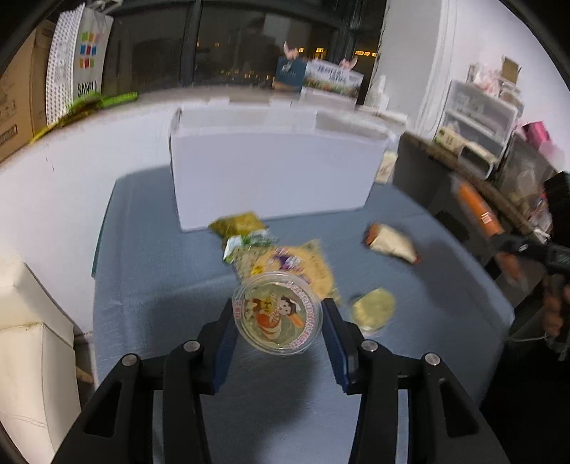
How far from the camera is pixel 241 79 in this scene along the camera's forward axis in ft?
2.434

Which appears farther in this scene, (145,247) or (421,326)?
(145,247)

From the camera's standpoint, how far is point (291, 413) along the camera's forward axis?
5.01 inches

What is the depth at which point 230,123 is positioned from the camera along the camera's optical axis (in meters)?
0.350

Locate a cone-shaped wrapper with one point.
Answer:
(390, 245)

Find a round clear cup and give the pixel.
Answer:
(278, 318)

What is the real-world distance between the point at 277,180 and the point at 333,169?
78 mm

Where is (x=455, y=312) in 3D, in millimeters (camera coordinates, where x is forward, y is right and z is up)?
(215, 232, -87)

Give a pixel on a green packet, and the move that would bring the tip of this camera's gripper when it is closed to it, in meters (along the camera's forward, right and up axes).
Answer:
(237, 225), offset (0.084, -0.043, 0.057)

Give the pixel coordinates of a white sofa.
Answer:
[32, 343]

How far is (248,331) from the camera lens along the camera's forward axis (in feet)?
0.359

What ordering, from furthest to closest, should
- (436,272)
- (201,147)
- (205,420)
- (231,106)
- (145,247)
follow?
(231,106) → (436,272) → (145,247) → (201,147) → (205,420)

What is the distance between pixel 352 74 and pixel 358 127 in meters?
0.589

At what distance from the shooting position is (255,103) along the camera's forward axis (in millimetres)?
369

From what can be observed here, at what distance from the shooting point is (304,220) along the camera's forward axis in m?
0.298

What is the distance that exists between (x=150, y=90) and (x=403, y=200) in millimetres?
974

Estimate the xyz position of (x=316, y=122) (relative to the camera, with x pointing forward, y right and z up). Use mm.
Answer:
(410, 75, 265)

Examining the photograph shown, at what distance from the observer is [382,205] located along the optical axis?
37.3cm

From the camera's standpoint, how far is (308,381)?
149mm

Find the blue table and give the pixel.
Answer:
(150, 286)

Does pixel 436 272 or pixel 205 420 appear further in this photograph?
pixel 436 272

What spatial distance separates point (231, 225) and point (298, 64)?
79.3 centimetres

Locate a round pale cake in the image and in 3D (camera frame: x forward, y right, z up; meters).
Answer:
(372, 307), at (0.192, 0.088, -0.057)
